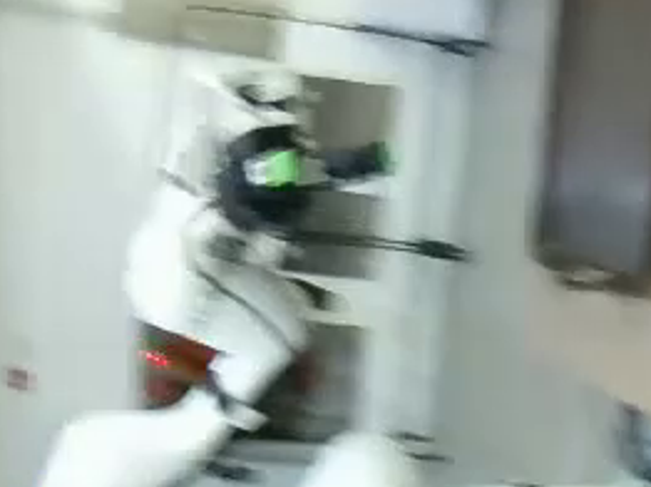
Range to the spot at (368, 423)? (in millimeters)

4273 mm

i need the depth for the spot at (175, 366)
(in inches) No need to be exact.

156 in

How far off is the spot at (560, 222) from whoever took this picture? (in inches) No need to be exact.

39 in

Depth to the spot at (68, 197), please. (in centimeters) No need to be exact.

409 cm

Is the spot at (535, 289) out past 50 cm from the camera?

yes

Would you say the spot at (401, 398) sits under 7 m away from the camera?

yes

